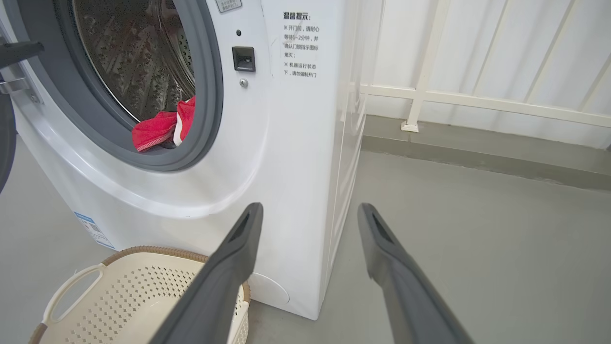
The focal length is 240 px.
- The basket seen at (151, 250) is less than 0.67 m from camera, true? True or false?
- true
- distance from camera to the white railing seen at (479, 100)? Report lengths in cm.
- Roughly 98.7 cm from the viewpoint.
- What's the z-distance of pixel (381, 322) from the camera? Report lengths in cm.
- Roughly 46.3 cm from the viewpoint.
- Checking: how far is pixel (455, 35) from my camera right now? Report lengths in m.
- Close to 0.968 m.
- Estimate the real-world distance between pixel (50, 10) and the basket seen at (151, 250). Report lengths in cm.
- About 40.5 cm, straight-line.
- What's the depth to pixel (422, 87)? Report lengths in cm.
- It's about 102.7 cm away.
